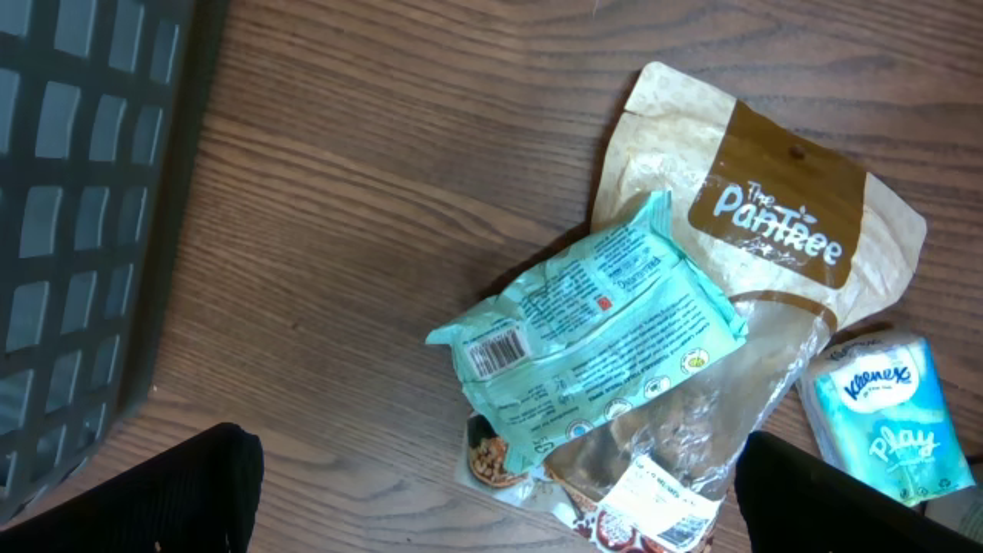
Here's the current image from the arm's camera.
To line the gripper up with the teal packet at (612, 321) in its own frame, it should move 0.05 m to the right and 0.04 m down.
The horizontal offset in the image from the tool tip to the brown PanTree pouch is 0.13 m to the right.
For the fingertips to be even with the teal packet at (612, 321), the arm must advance 0.11 m.
